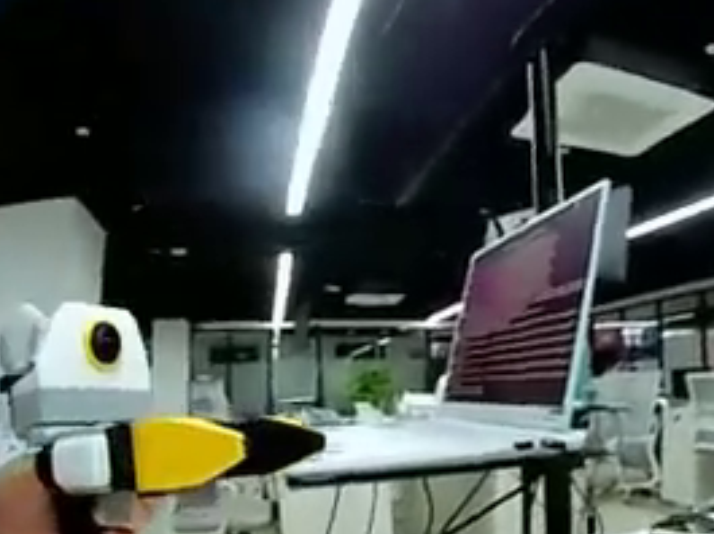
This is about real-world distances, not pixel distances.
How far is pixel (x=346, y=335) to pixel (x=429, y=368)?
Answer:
0.88 m
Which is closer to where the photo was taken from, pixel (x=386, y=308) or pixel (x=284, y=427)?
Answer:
pixel (x=284, y=427)
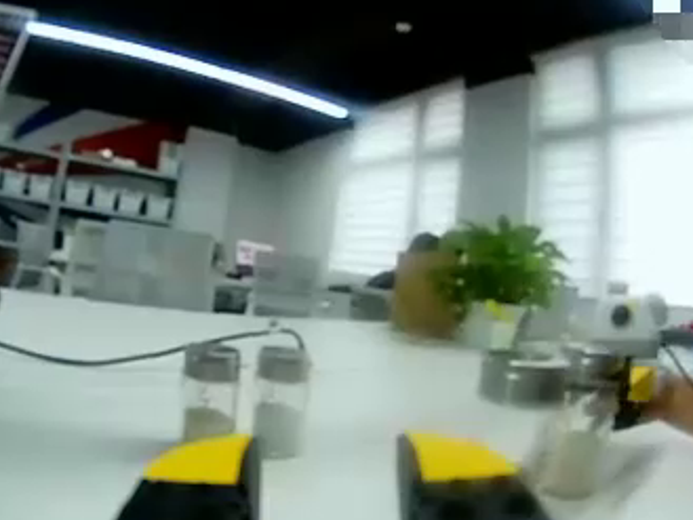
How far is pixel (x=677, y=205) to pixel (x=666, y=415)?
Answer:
2.36 m
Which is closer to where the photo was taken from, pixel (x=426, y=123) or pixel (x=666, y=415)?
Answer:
pixel (x=666, y=415)
